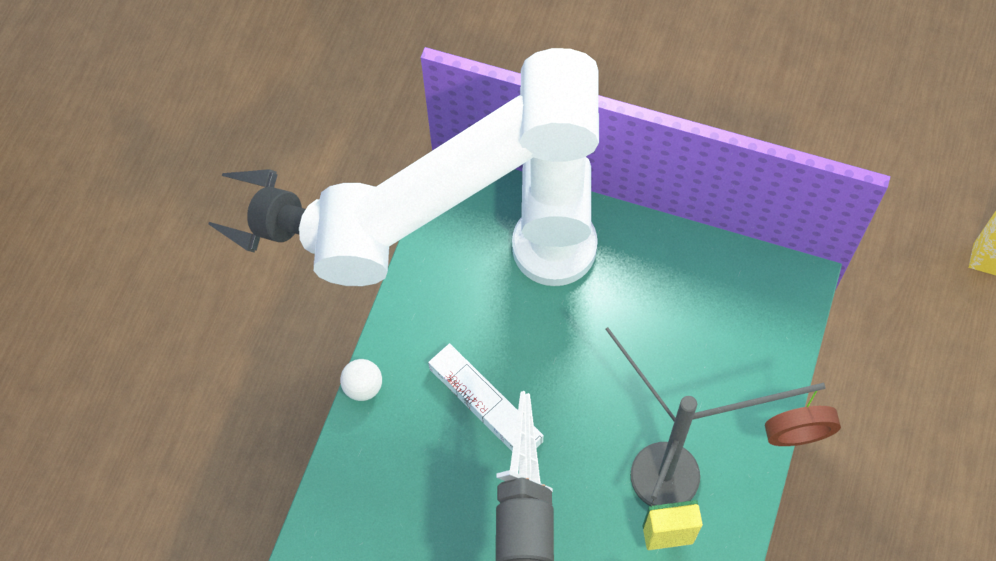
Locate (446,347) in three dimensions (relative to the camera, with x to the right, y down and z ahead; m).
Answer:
(-0.083, 0.108, 2.234)

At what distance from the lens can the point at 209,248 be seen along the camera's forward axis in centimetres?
323.1

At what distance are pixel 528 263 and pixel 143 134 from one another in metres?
1.44

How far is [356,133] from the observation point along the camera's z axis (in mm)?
3353

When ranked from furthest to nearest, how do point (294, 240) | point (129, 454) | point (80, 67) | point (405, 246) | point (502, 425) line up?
point (80, 67), point (294, 240), point (129, 454), point (405, 246), point (502, 425)

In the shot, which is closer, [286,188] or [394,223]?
[394,223]

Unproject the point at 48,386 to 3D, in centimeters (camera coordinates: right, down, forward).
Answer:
(-100.8, 23.7, 309.7)

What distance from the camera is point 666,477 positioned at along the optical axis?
7.011 feet

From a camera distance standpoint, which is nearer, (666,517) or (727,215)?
(666,517)

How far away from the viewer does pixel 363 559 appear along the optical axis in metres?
2.13

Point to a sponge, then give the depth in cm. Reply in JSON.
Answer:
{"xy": [671, 525], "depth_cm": 196.7}

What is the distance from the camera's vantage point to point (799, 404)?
222.0 centimetres

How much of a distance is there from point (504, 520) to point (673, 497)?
0.48 m

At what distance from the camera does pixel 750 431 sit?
2.20m

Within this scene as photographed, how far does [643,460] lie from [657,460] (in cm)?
2.1

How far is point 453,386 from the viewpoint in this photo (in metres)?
2.21

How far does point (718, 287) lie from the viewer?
230.7cm

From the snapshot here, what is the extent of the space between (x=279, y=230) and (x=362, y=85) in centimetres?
134.9
